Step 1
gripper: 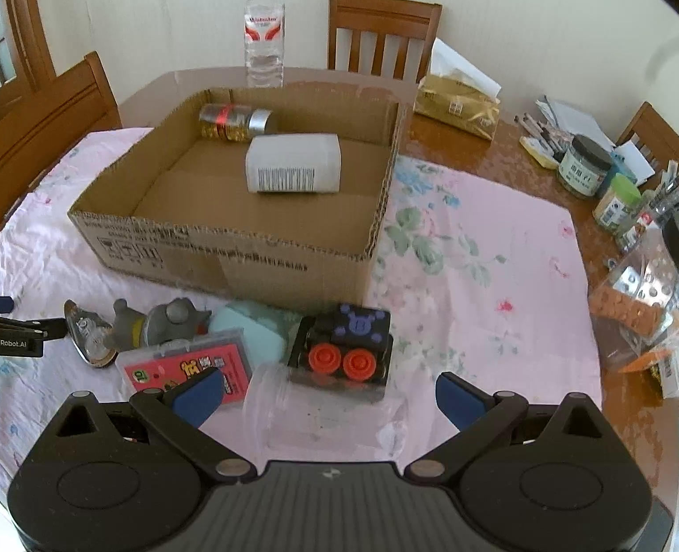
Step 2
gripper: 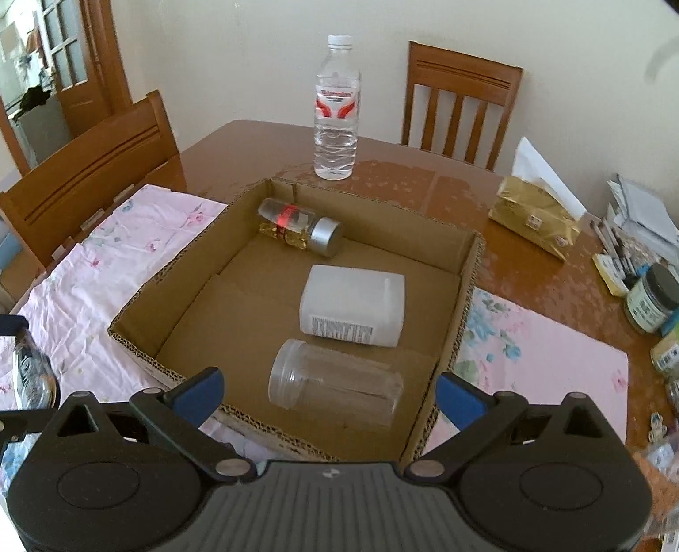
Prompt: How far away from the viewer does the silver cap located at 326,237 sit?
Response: 33.4 cm.

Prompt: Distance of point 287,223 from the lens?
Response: 34.3 cm.

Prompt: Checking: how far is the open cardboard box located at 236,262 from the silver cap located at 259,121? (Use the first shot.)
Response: 20.9 cm.

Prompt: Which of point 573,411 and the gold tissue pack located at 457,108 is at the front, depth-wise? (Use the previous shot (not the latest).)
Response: Point 573,411.

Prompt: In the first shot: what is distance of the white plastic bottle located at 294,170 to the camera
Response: 27.6 cm.

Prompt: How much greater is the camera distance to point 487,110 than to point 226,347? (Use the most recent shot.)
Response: 66.5 cm.

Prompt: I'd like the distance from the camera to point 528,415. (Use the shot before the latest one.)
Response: 7.7 cm.

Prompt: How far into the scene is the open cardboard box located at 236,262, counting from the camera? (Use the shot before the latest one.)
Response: 20.8 cm.

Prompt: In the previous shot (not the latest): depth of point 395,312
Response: 25.7 cm.

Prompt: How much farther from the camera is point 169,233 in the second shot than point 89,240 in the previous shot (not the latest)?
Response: 18.4 cm.

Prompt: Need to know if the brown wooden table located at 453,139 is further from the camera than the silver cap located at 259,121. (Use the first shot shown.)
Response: Yes.

